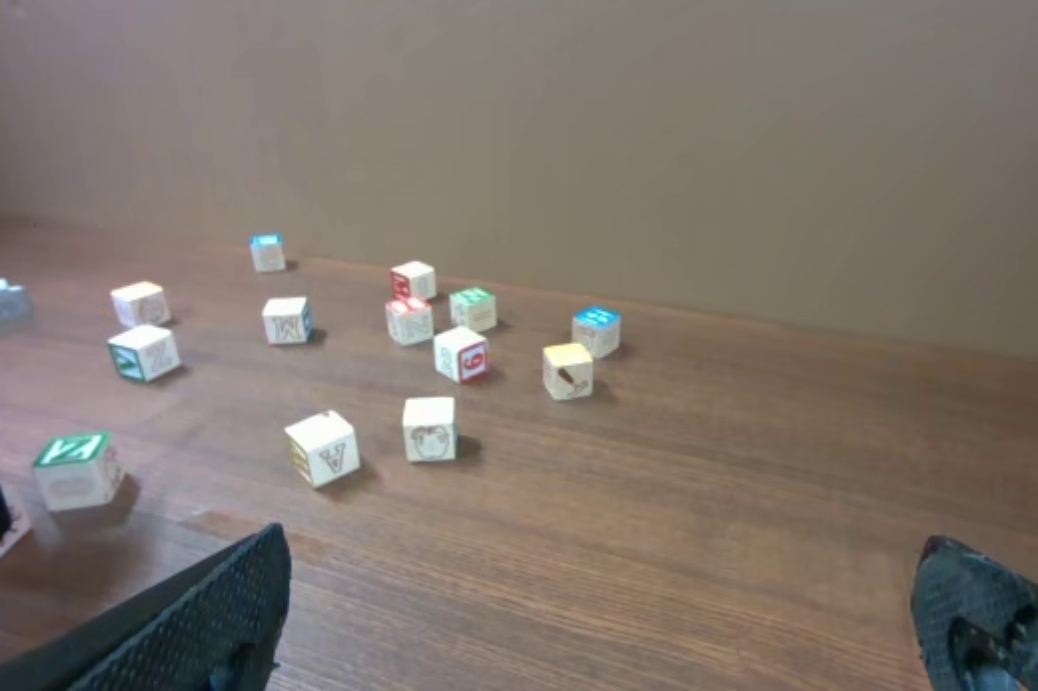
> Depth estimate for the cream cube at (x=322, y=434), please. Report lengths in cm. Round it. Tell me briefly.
The camera is separated from the cream cube at (x=322, y=434) by 38 cm.
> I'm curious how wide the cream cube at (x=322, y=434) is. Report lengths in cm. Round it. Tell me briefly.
The cream cube at (x=322, y=434) measures 4 cm across.
